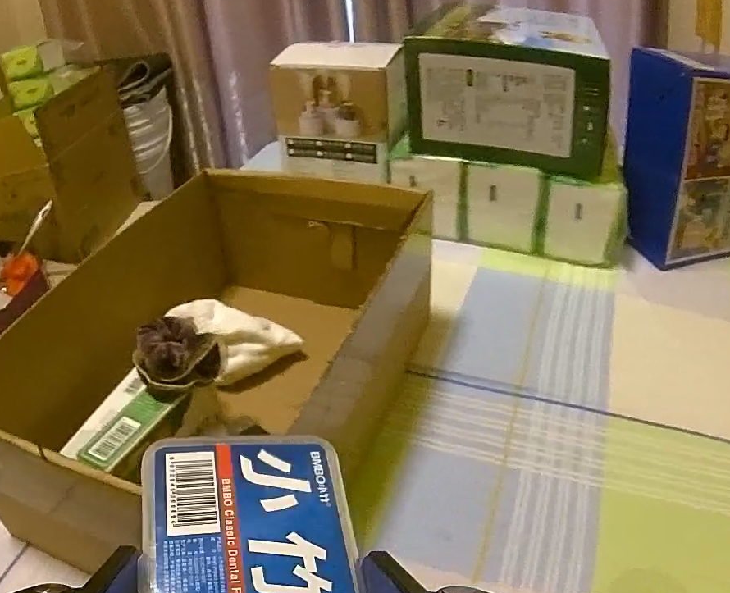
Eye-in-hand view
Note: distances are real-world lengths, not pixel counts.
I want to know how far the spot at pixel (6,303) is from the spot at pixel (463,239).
I get 852mm.
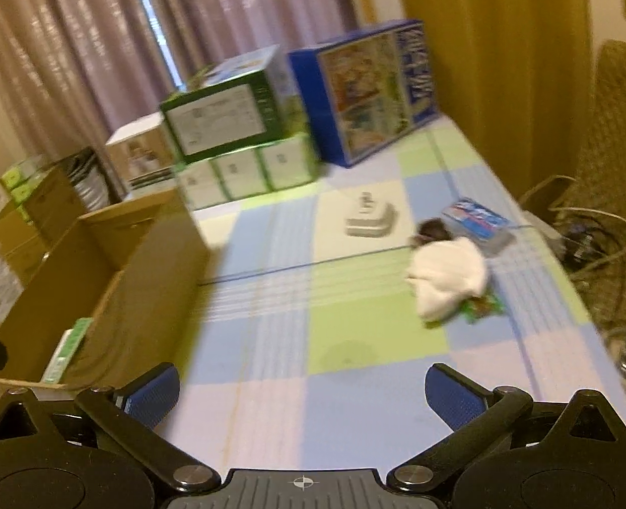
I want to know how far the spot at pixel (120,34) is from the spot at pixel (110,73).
I get 203mm.
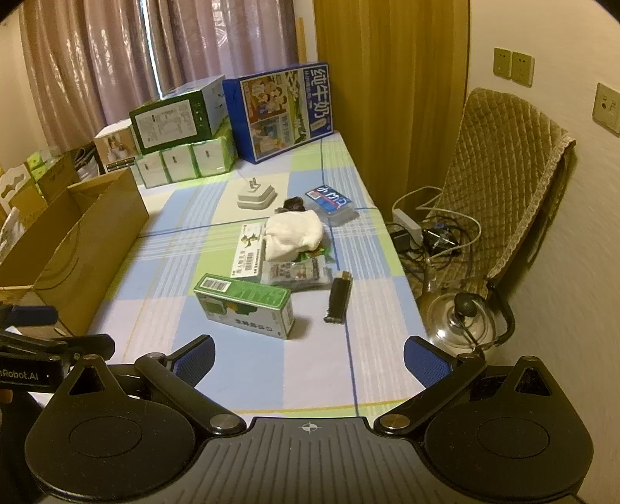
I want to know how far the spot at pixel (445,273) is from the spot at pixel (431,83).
I get 623mm.
